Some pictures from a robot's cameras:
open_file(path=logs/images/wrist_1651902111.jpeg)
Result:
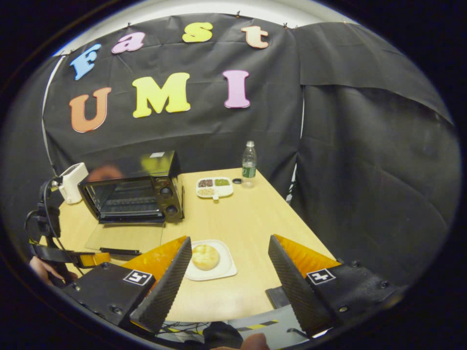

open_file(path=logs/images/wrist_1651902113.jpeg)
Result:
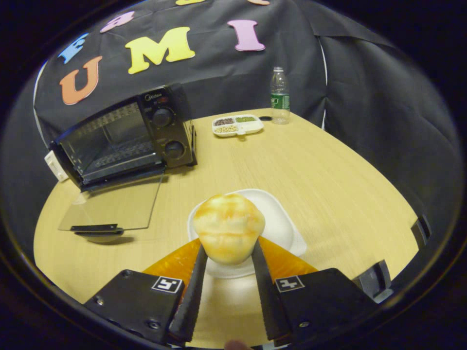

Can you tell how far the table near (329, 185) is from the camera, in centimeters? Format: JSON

{"estimate_cm": 24.8}

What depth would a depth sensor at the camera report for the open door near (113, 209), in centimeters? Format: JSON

{"estimate_cm": 24.8}

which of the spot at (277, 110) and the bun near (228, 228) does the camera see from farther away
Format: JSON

{"estimate": "spot at (277, 110)"}

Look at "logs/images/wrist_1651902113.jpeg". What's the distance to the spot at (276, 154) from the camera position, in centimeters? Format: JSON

{"estimate_cm": 34.0}

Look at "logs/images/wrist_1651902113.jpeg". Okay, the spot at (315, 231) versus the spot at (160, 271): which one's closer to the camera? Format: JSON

{"estimate": "spot at (160, 271)"}

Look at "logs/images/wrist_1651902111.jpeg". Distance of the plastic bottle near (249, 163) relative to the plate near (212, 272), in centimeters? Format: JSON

{"estimate_cm": 48.1}

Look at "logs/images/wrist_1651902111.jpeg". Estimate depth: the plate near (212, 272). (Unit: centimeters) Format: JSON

{"estimate_cm": 31.4}

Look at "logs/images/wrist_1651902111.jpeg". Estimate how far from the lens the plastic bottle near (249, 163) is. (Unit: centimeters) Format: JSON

{"estimate_cm": 64.3}

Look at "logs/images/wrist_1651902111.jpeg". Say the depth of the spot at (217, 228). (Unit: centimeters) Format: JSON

{"estimate_cm": 46.5}

